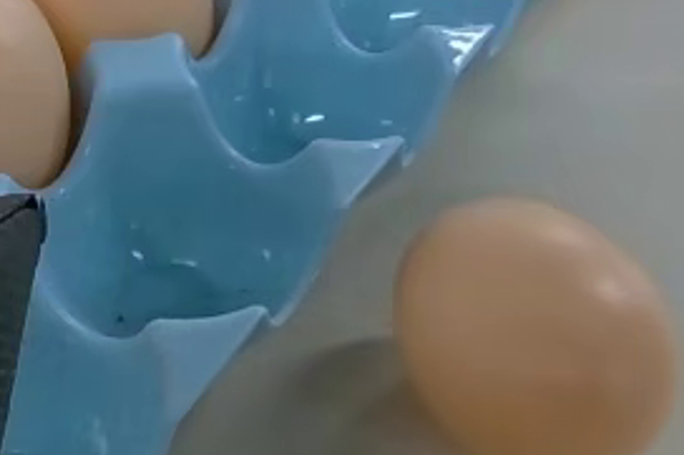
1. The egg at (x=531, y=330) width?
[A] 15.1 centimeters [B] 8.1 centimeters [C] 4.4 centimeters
[C] 4.4 centimeters
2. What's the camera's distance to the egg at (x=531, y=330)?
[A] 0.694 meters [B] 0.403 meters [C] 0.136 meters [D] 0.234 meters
[C] 0.136 meters
